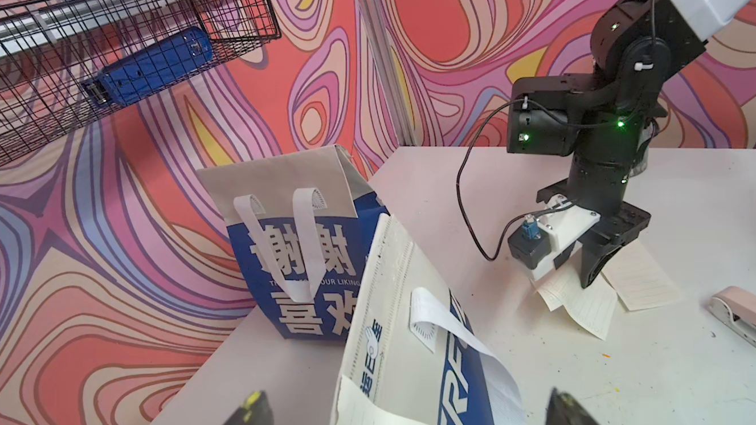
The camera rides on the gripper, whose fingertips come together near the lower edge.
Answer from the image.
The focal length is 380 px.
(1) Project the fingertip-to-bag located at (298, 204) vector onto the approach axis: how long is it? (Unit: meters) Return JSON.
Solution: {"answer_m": 0.302}
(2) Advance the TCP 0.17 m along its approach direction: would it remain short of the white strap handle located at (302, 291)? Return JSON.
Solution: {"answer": true}
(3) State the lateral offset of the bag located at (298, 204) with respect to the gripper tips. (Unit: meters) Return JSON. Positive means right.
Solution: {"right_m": -0.115}
